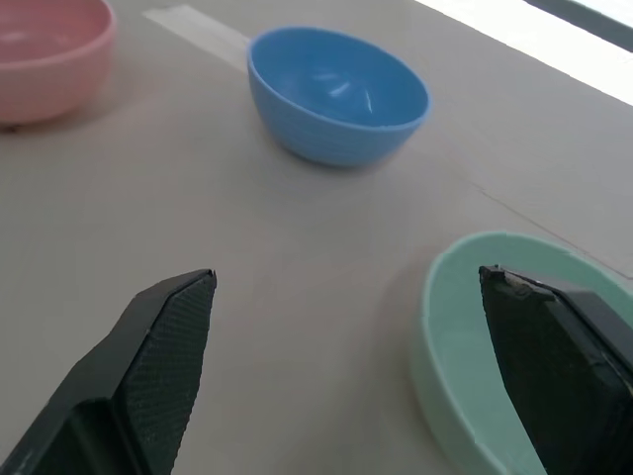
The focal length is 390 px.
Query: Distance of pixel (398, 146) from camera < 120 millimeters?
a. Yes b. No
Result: b. No
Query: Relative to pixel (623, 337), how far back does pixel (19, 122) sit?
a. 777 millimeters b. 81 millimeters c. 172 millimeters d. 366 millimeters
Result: c. 172 millimeters
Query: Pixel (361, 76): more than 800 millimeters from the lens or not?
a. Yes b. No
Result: b. No
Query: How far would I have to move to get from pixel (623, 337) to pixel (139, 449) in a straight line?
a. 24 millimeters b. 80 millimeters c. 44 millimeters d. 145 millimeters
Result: b. 80 millimeters
